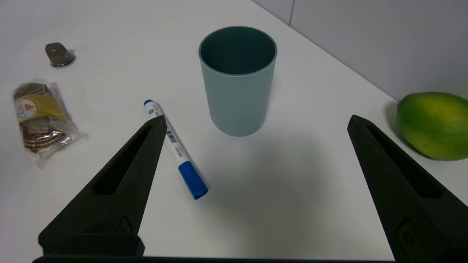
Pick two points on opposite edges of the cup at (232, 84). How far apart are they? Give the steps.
Real size ≈ 12.1 cm
Edges: (224, 133), (242, 26)
Size in pixels = sqrt((242 - 224)^2 + (133 - 26)^2) = 109 px
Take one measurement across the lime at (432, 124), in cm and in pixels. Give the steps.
Real size ≈ 7.6 cm
Edges: (432, 91), (432, 159)
Size in pixels = 159 - 91 = 68 px
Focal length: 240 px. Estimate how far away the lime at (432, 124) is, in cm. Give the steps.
Depth = focal length * real size / size in pixels = 240 * 7.6 / 68 = 26.8 cm
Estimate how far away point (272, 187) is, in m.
0.26
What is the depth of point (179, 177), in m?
0.26
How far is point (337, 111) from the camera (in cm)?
31.9
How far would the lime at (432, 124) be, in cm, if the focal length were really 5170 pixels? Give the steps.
Depth = focal length * real size / size in pixels = 5170 * 7.6 / 68 = 577.8 cm
